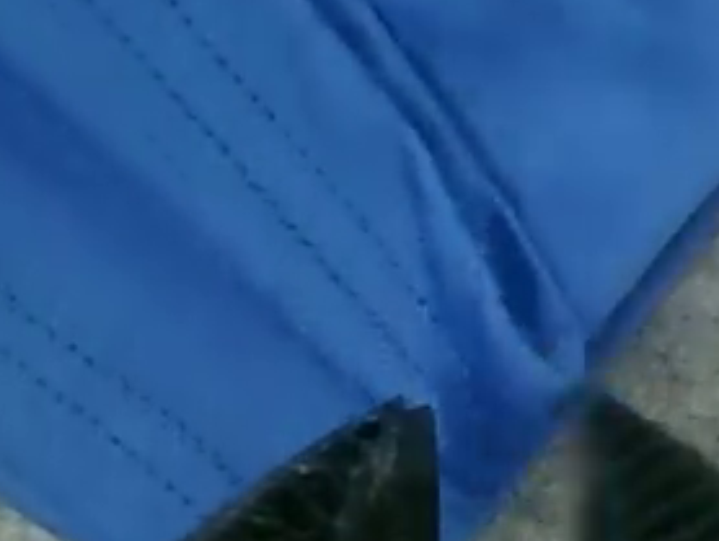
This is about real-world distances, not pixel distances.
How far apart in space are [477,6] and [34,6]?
0.160ft

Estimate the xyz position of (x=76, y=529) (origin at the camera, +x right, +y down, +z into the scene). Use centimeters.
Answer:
(-3.3, 3.1, 14.5)

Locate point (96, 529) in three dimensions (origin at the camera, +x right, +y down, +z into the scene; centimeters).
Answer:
(-3.1, 3.1, 14.4)

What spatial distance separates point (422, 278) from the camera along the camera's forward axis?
0.448ft

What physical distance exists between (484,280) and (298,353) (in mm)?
24

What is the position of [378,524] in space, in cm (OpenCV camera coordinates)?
(0.2, 2.5, 11.7)

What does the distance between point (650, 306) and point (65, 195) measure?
0.07m

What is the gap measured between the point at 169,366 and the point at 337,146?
33 mm

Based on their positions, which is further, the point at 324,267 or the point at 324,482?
the point at 324,267

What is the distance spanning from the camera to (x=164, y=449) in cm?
14.3

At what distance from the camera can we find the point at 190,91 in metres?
0.14

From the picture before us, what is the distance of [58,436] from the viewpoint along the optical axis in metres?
0.14

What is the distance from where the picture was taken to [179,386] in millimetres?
142

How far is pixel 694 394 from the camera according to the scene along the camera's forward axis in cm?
14.5

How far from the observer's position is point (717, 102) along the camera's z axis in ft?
0.42

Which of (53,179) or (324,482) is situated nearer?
(324,482)

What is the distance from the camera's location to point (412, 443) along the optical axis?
12.5cm

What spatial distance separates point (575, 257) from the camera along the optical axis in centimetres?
13.3

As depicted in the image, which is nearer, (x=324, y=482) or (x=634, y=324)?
(x=324, y=482)

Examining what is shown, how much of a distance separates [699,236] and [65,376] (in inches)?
3.04

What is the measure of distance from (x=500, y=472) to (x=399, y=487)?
2.2cm
